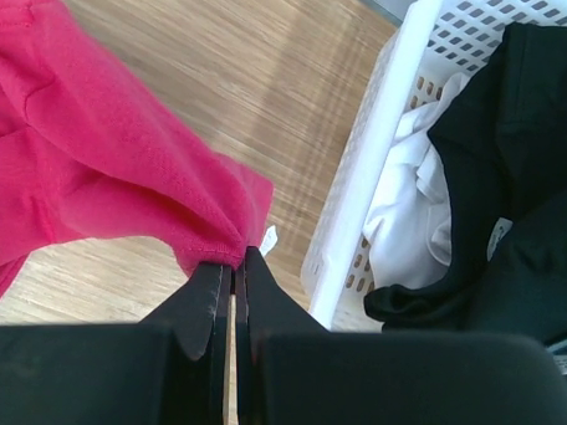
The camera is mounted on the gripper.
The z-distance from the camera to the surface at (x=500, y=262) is 27 centimeters.
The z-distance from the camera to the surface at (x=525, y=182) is 30 centimeters.
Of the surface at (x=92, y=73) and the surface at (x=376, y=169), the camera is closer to the surface at (x=92, y=73).
